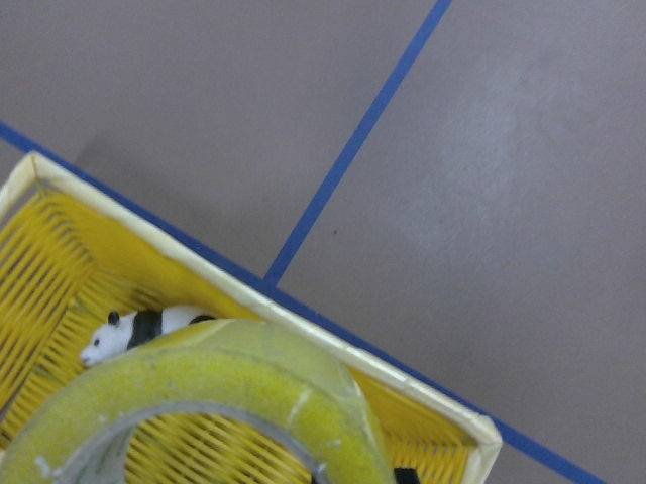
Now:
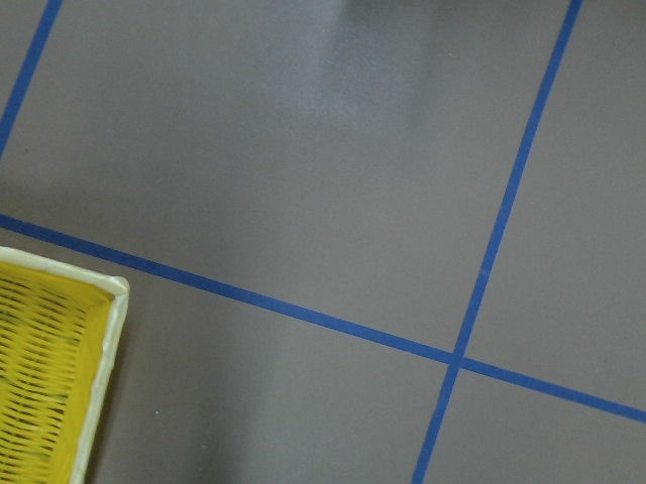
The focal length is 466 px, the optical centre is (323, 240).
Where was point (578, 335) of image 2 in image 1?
out of view
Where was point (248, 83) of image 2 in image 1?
[554, 267]
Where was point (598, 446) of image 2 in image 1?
out of view
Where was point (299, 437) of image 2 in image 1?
out of view
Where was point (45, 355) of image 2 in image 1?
out of view
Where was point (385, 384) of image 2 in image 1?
out of view
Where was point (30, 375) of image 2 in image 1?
out of view
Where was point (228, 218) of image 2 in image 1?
[530, 411]
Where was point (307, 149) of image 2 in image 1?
[616, 345]
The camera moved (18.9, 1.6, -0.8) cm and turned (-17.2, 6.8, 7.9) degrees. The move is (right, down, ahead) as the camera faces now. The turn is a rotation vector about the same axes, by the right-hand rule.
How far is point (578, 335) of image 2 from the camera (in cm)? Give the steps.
Match in image 1: out of view, so can't triangulate
Depth by eye ≈ 40.8 cm
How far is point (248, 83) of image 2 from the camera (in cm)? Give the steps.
Match in image 1: (554, 267)
Lens distortion: small
Corrected for the turn = (554, 267) rotated by (17.2, -6.8, -7.9) degrees = (487, 99)
Disparity in x = 487 − 248 = 239 px
Pixels from centre = 487 − 323 = 164 px
Depth = (focal length × move right − pixels from centre × move ahead) ÷ disparity = (466 × 18.9 − 164 × (-0.8)) ÷ 239 = (8807.4 − (-131.2)) ÷ 239 = 8938.6 ÷ 239 = 37.4 cm
